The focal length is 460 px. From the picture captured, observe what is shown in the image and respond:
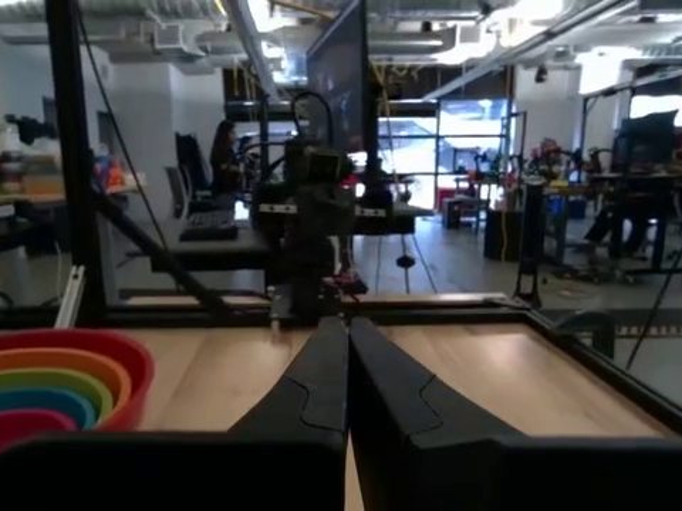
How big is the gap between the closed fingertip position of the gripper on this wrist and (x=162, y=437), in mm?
76

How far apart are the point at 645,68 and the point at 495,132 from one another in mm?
1765

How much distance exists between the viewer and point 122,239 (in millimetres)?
793

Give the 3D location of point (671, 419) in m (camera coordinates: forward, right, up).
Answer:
(0.503, 0.338, -0.169)

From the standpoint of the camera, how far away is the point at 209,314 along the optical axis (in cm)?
76.3

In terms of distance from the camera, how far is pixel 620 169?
4561 mm

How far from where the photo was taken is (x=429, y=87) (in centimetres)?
553.3

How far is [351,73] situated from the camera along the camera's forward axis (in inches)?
44.30

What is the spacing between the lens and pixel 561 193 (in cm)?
464.7

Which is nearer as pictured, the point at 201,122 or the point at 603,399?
the point at 603,399

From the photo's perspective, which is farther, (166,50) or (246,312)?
(166,50)

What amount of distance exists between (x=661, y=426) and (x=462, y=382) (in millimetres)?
198

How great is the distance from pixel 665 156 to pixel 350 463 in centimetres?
493.9

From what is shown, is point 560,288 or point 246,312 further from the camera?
point 560,288

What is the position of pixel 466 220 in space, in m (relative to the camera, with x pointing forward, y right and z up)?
(5.679, 1.483, 0.416)

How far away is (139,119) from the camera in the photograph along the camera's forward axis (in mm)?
4875

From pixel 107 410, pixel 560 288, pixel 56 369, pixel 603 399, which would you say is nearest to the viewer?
pixel 107 410

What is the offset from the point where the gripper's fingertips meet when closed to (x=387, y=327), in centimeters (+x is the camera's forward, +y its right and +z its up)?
(66.5, 7.4, -10.0)

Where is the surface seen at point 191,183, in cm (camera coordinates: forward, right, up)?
(460.2, -154.2, 73.5)

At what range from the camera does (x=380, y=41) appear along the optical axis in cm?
486.0

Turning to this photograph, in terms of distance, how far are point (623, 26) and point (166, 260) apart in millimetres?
6126

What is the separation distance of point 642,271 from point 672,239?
0.607 meters

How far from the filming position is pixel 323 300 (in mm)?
775

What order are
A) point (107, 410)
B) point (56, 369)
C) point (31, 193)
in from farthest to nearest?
point (31, 193), point (56, 369), point (107, 410)

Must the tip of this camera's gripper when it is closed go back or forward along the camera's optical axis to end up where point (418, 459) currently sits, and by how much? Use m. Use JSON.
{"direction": "back", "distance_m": 0.052}

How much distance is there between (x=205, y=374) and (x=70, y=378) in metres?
0.211

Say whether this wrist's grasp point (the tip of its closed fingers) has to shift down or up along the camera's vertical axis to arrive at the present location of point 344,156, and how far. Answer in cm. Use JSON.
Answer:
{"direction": "up", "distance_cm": 15.6}
